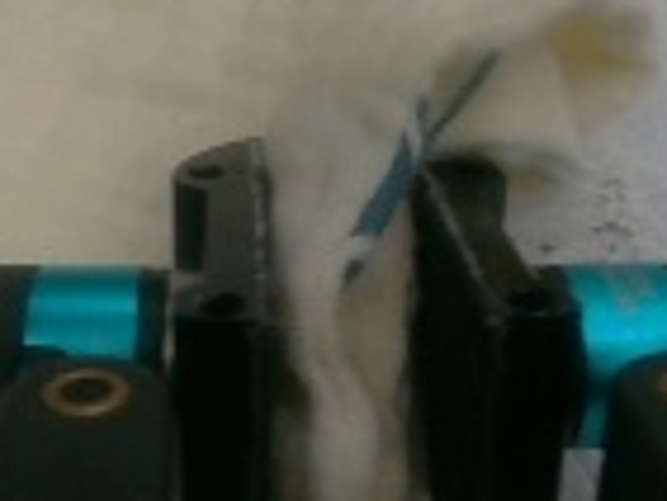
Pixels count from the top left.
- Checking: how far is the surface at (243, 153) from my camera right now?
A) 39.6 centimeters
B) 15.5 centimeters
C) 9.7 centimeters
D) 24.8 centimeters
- C
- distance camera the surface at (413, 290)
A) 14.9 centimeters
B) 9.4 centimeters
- B
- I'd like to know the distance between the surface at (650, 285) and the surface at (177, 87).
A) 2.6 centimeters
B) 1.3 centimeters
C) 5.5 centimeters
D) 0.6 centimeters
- C
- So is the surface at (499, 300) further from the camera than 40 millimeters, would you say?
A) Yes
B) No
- A
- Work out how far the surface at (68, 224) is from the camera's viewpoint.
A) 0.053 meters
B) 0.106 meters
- B
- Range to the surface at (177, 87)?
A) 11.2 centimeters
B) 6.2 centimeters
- A
